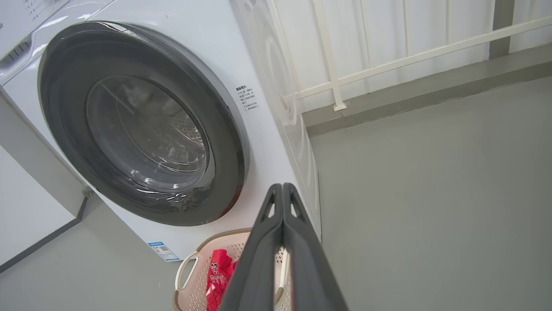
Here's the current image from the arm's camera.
Which is more close to camera, the spot at pixel column 372, row 166 or the spot at pixel column 106, row 126? Answer: the spot at pixel column 106, row 126
How far are the spot at pixel column 497, row 127 and the spot at pixel column 106, row 126 from each other? Answer: 126.5 cm
What's the z-distance of the spot at pixel column 436, row 128 from the camera? Answer: 86.8 cm
Does the spot at pixel column 130, row 291 sit beyond the 200 cm mark from the camera? Answer yes or no. Answer: no
Taking the spot at pixel column 497, row 127 as the reference, how far behind it is the spot at pixel column 472, row 60 in depth? Answer: 39.7 cm
